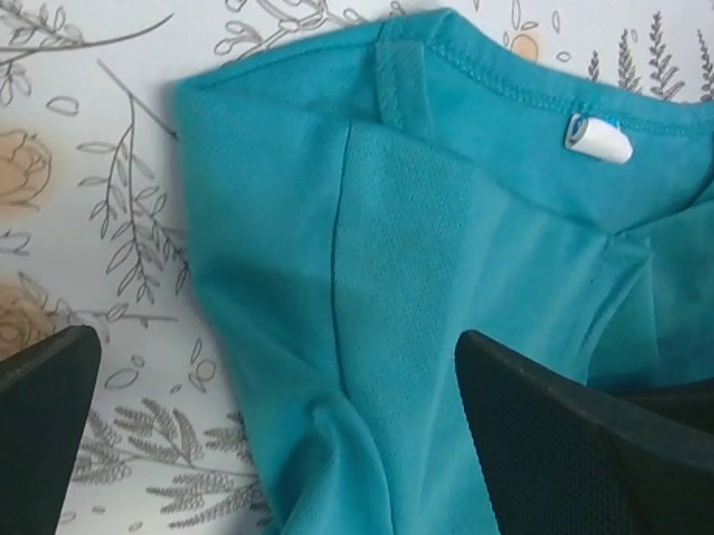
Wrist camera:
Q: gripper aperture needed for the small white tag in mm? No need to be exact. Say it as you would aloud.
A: thirteen millimetres
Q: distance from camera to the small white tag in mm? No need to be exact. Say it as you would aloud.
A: two hundred twelve millimetres
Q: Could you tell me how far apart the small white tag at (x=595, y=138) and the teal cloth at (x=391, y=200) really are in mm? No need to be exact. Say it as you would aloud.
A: ninety-two millimetres
